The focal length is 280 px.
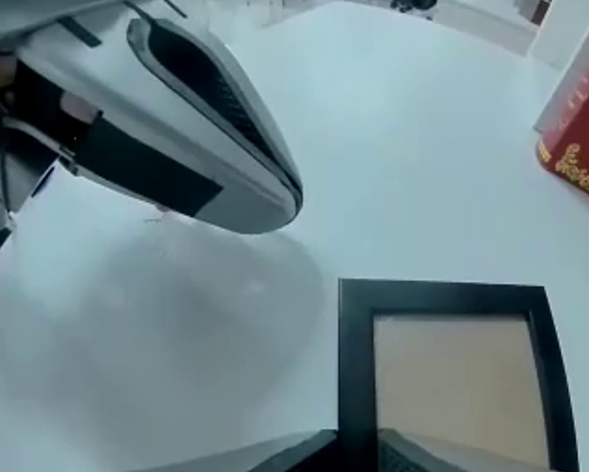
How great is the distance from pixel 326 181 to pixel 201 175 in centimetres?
10.9

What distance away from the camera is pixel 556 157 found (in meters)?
0.17

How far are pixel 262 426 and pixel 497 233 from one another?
0.563 feet

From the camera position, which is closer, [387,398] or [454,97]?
[387,398]

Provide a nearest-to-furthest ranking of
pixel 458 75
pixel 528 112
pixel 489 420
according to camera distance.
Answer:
1. pixel 489 420
2. pixel 528 112
3. pixel 458 75

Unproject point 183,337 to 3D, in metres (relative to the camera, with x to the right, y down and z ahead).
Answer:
(-0.057, 0.048, 0.133)

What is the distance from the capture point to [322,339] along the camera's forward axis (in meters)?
0.12

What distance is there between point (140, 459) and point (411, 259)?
6.70 inches

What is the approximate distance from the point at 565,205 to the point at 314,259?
7.96 inches

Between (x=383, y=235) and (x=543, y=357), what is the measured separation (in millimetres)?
108

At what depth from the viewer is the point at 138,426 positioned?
0.11 metres

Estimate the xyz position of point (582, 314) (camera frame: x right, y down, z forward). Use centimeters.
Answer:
(16.9, 3.9, 10.7)

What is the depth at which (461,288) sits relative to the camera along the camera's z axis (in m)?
0.12

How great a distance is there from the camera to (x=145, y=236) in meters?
0.18

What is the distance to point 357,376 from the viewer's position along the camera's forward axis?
10.3 centimetres

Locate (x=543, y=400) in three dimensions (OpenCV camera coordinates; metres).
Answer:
(0.111, 0.071, 0.080)

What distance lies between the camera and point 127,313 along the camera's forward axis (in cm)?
14.7

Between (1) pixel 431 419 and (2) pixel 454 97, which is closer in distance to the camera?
(1) pixel 431 419

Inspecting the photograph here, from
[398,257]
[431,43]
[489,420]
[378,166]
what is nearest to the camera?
[489,420]

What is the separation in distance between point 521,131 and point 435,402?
0.886 ft

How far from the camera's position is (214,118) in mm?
95

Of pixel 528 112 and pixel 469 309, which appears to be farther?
pixel 528 112

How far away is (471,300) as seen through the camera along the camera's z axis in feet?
0.38
